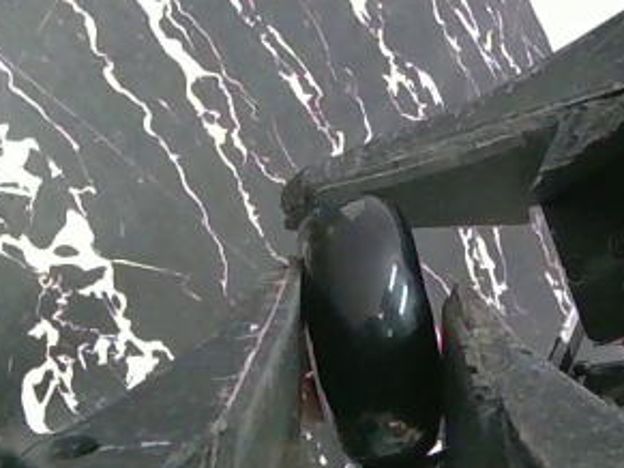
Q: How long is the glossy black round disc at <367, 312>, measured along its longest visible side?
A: 0.044 m
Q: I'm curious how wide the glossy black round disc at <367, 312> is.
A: 0.019 m
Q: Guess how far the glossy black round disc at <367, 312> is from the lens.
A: 0.130 m
